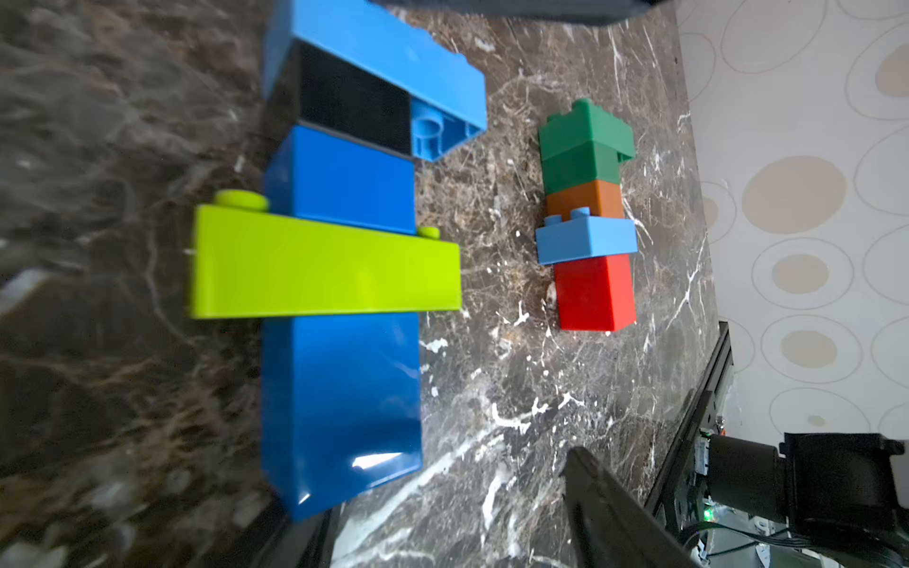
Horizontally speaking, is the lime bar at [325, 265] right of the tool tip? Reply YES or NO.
NO

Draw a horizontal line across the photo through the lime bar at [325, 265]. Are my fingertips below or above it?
below

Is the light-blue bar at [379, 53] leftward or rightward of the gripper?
left

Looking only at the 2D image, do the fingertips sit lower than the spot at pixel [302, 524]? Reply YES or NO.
NO

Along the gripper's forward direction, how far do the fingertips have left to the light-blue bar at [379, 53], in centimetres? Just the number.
3.7

